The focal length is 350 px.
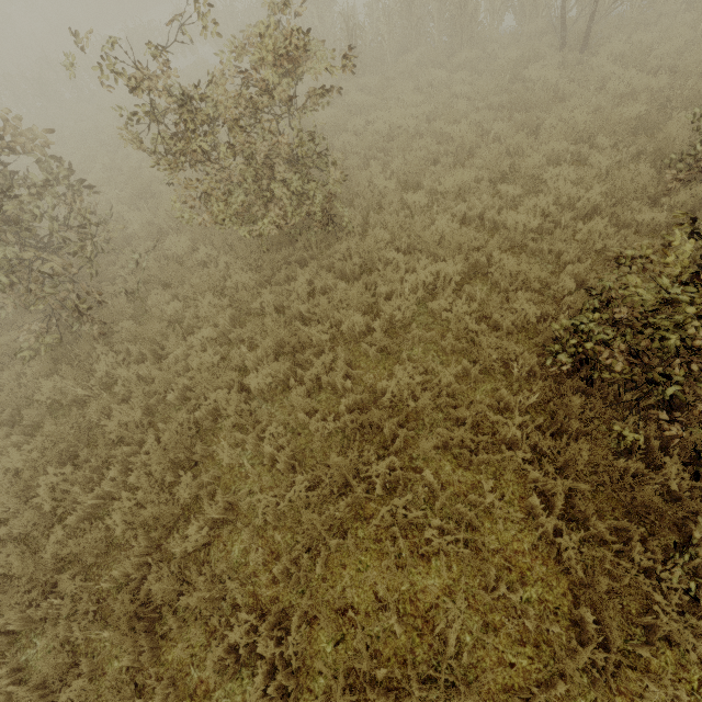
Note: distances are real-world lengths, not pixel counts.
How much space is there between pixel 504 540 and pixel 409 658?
5.22 feet

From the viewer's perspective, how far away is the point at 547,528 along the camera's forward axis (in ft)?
12.5

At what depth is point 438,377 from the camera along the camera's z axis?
4.92m

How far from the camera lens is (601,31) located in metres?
9.42

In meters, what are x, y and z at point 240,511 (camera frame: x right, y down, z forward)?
(-1.52, 2.21, 4.84)

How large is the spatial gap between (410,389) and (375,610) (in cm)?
270

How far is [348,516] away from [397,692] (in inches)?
66.5

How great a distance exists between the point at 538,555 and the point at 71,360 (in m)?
7.90

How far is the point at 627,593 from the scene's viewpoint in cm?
362

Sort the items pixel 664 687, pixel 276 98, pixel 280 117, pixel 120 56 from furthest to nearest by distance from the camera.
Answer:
pixel 120 56, pixel 280 117, pixel 276 98, pixel 664 687

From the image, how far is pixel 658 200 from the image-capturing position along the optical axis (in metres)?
6.31

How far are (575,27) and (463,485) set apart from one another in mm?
14078

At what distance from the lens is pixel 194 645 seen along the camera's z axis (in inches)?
161

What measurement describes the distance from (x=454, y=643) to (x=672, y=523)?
2754 mm

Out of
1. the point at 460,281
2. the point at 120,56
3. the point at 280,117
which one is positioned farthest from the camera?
the point at 120,56

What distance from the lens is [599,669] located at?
3.29 metres

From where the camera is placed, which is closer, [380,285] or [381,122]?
[380,285]

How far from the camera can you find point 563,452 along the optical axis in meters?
4.09

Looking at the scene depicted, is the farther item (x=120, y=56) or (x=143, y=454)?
(x=120, y=56)

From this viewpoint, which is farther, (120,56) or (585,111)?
(120,56)

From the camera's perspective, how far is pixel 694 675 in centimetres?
322

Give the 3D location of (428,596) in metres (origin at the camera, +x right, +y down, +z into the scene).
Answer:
(0.86, 2.74, 3.92)

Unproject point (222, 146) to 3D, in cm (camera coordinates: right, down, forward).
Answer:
(-183, -291, 499)
